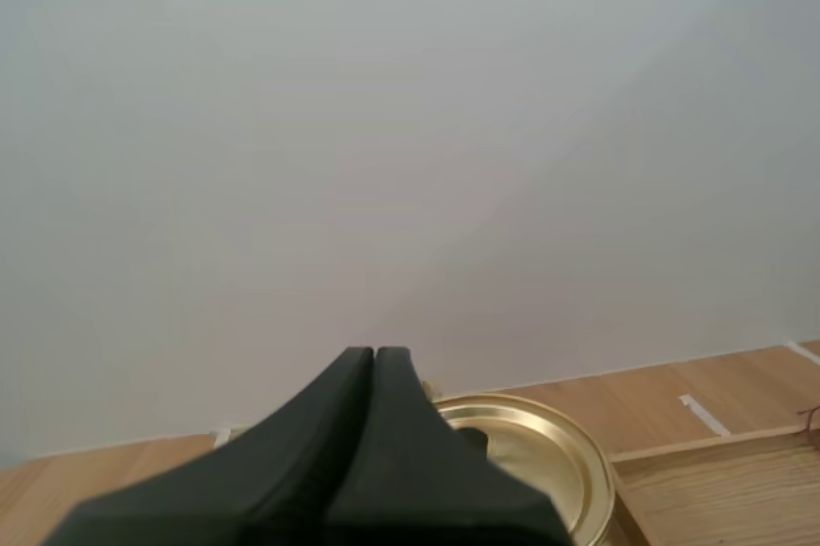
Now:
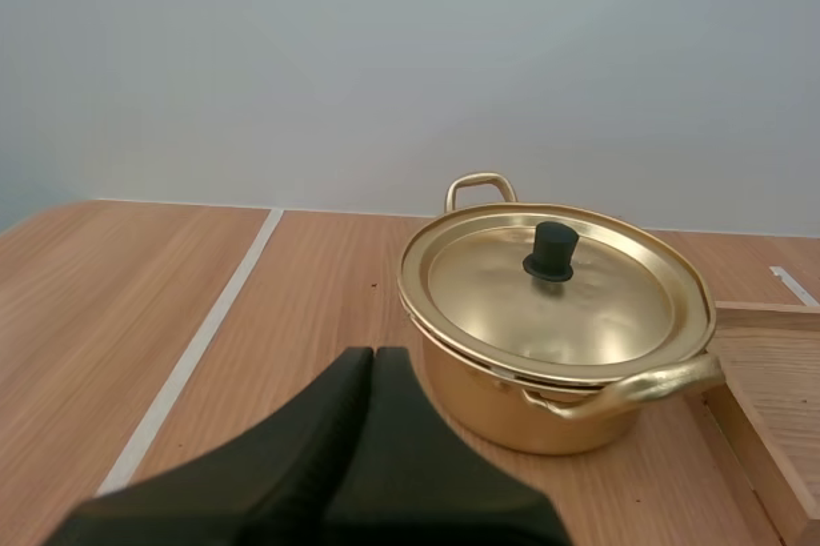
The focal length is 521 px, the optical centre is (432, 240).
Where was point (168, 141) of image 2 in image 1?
[112, 386]
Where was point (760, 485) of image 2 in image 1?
out of view
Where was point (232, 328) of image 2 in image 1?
out of view
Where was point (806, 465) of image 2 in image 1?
out of view
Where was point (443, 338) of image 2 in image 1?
out of view
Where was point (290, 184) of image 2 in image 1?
[234, 403]
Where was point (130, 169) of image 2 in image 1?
[74, 419]
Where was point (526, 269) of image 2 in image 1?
hidden
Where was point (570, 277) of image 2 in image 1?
hidden
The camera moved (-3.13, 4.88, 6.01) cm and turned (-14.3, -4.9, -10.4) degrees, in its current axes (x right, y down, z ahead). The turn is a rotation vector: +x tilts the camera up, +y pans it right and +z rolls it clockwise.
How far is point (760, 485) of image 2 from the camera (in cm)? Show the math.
In image 1: out of view, so can't triangulate
Estimated depth ≈ 25.4 cm
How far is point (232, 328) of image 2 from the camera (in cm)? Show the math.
In image 1: out of view, so can't triangulate
Estimated depth ≈ 34.8 cm
